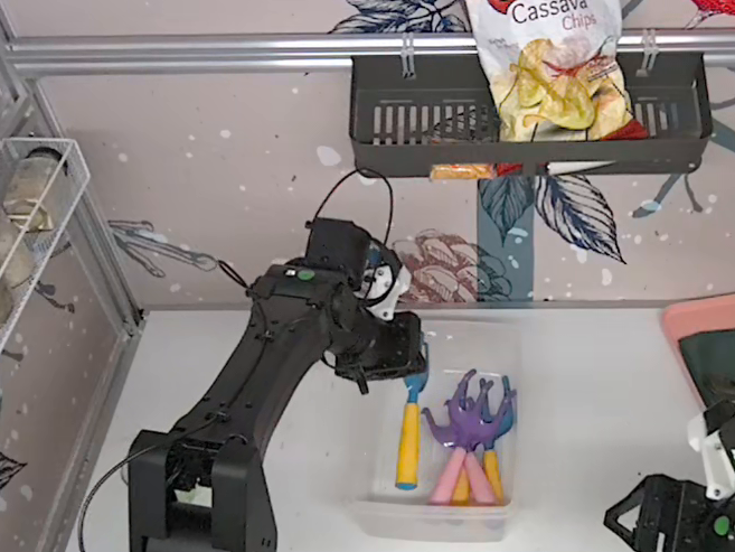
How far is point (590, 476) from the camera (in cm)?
98.8
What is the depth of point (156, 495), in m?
0.58
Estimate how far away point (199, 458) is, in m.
0.60
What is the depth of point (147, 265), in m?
1.22
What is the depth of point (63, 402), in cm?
114.3
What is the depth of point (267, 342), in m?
0.67
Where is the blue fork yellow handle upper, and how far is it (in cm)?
(495, 431), 104.9 cm
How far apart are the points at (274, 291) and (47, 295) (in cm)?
52.5
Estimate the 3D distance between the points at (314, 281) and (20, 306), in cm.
31.4
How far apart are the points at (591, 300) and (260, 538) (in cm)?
78.3
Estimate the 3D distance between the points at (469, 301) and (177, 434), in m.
0.73
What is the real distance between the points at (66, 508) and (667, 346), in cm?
85.6
